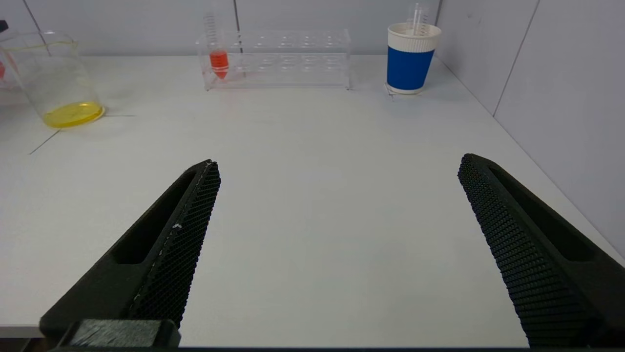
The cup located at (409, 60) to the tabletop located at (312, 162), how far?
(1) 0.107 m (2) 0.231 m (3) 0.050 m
2
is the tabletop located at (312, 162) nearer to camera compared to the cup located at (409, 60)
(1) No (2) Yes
2
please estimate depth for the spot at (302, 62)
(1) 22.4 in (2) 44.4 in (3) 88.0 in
1
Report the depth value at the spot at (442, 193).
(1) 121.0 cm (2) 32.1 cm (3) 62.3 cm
2
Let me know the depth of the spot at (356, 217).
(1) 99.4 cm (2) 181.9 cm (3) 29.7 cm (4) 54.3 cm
3
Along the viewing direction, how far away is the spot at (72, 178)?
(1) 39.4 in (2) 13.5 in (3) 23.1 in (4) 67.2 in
2
